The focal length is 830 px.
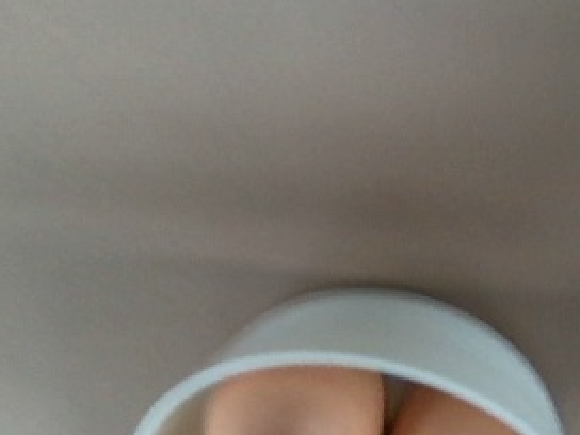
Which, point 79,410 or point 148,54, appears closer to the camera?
point 148,54

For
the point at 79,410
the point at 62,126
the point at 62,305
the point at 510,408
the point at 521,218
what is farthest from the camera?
the point at 79,410

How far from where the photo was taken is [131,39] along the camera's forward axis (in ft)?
0.656

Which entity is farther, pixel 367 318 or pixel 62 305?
pixel 62 305

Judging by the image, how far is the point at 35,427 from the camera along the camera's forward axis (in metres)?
0.274

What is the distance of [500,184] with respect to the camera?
19.0 centimetres

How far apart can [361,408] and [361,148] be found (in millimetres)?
60

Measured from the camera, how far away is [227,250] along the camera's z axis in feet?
0.720

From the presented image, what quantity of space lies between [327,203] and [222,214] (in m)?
0.028

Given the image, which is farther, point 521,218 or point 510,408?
point 521,218

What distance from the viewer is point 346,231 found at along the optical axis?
0.679ft

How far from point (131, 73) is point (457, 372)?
0.103m

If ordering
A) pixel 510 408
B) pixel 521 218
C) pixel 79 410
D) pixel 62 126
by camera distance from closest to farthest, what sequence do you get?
pixel 510 408 → pixel 521 218 → pixel 62 126 → pixel 79 410

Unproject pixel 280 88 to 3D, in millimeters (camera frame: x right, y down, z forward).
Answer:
(-2, -29, 195)

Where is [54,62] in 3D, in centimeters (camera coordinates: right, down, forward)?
(-5.5, -3.6, 20.8)

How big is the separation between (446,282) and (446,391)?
32 millimetres

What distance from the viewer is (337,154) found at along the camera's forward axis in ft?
0.651

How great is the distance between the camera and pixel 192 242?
22.1cm

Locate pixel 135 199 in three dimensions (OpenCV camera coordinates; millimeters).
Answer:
(-39, -4, 220)

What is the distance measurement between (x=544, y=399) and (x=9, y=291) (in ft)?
0.505

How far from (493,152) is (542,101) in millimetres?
16

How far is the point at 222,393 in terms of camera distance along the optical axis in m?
0.184

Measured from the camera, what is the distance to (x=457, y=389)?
17.3cm
